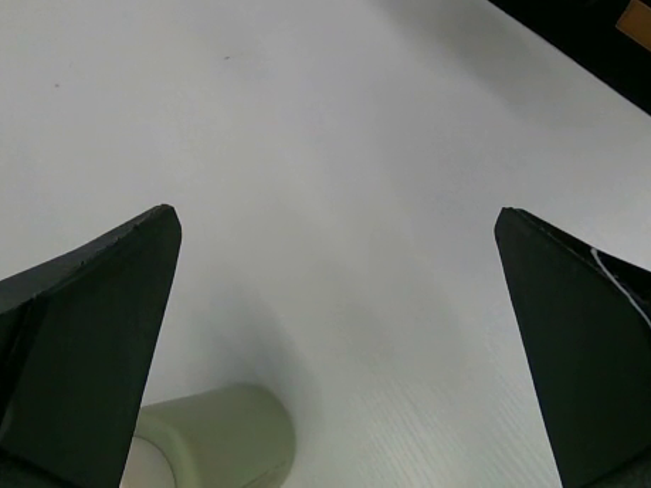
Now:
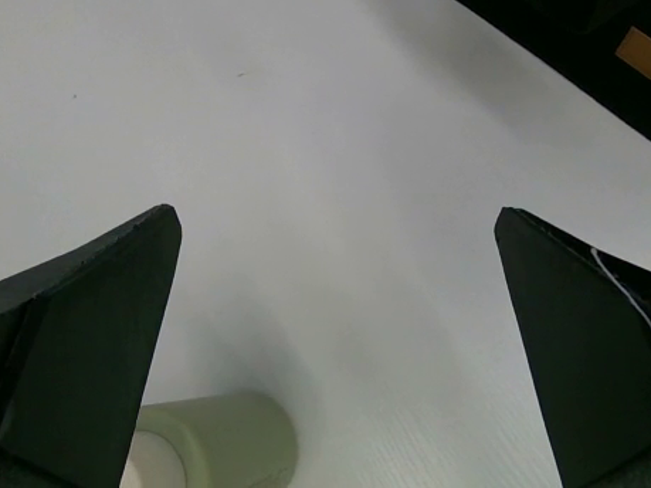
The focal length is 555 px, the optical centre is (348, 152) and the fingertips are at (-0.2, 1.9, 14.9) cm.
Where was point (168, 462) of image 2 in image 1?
[156, 466]
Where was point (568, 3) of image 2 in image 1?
out of view
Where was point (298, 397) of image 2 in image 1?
[295, 390]
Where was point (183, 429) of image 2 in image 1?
[171, 431]
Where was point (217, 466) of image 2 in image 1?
[208, 468]
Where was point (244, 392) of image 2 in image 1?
[239, 385]
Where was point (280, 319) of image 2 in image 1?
[275, 311]
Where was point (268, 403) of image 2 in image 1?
[264, 396]
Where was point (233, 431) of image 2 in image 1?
[225, 431]
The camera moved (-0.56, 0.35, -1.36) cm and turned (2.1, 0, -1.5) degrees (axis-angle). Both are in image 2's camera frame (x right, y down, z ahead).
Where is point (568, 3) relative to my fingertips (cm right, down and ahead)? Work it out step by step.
In image 1: out of view, so can't triangulate
Estimated depth ≈ 26.9 cm
Right of the camera = (x − centre x) × depth / focal length = (568 − 348) × 26.9 / 555 = 10.7 cm
Down from the camera = (y − centre y) × depth / focal length = (3 − 152) × 26.9 / 555 = -7.2 cm
From the fingertips = (right, down, depth) − fingertips = (10.7, -7.2, 26.9) − (-0.2, 1.9, 14.9) = (10.9, -9.1, 12.0) cm
Between the fingers? no
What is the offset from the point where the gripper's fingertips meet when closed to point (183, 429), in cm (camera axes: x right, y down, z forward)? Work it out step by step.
In image 1: (171, 431)
Lens distortion: small
With the camera's turn undone = (171, 431) rotated by (-2.1, 0, 1.5) degrees = (160, 452)
Shift in x = 160 − 183 = -23 px
Pixels from centre = 160 − 348 = -188 px
Depth = (focal length × move right − pixels from centre × move ahead) / shift = (555 × (-0.56) − (-188) × (-1.36)) / (-23) = (-310.8 − 255.68) / (-23) = -566.48 / (-23) = 24.6 cm
Right of the camera = (x − centre x) × depth / focal length = (183 − 348) × 24.6 / 555 = -7.3 cm
Down from the camera = (y − centre y) × depth / focal length = (429 − 152) × 24.6 / 555 = 12.3 cm
From the fingertips = (right, down, depth) − fingertips = (-7.3, 12.3, 24.6) − (-0.2, 1.9, 14.9) = (-7.1, 10.4, 9.7) cm
Between the fingers? no
